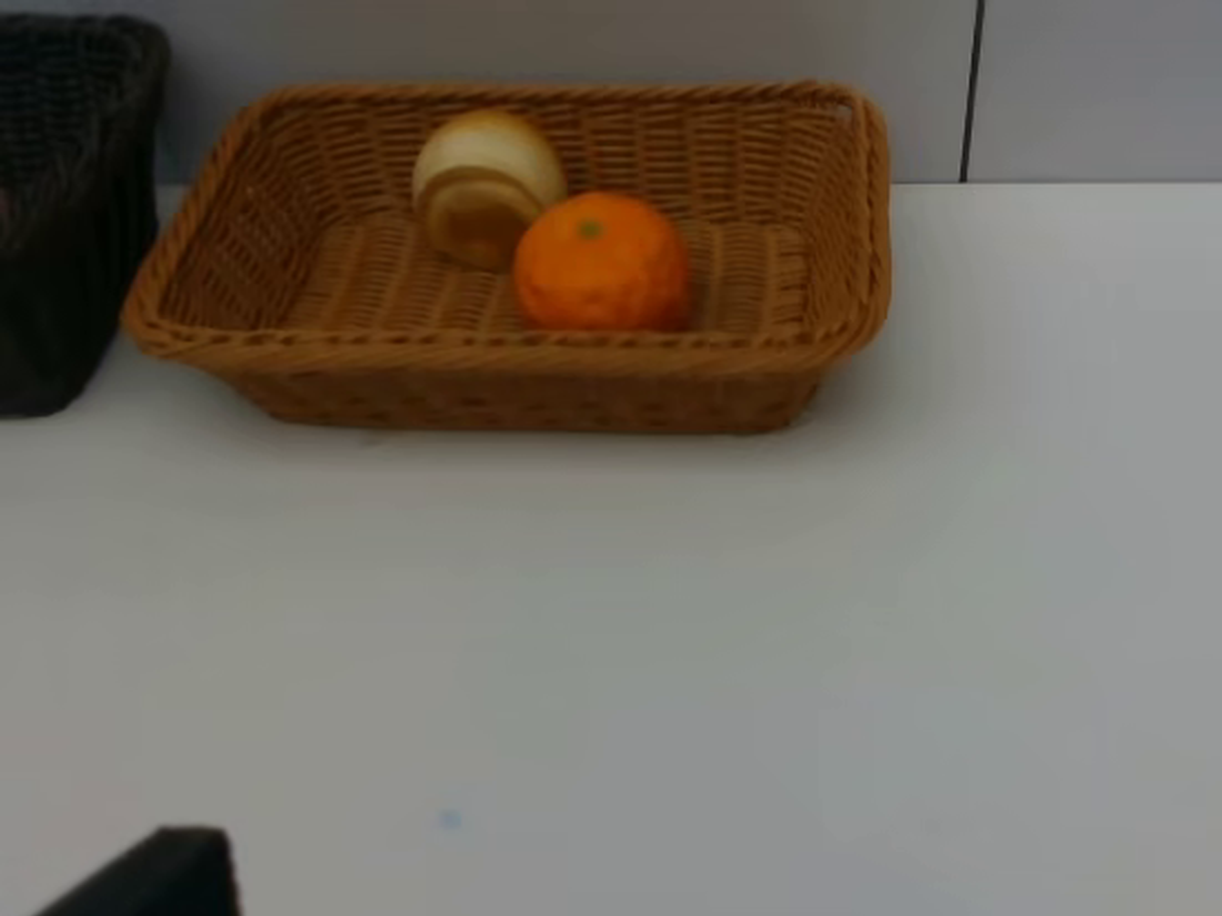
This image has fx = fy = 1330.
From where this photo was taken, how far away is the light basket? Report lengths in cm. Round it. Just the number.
52

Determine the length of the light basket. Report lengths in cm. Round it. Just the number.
29

